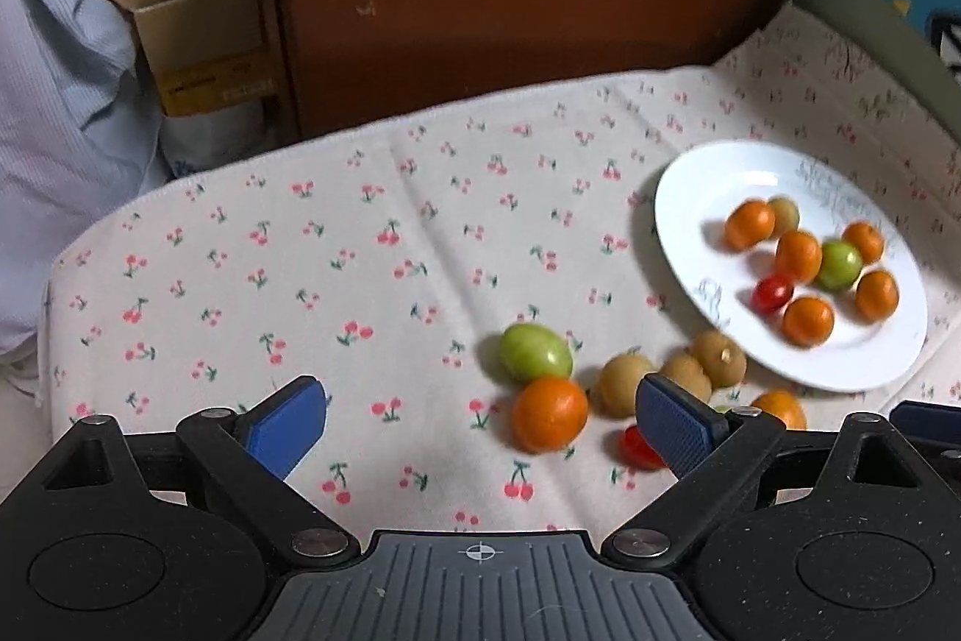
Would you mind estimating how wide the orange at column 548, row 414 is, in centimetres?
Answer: about 3.2 centimetres
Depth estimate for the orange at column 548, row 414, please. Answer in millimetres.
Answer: about 216 millimetres
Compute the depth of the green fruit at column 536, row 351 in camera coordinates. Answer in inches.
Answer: about 9.5 inches
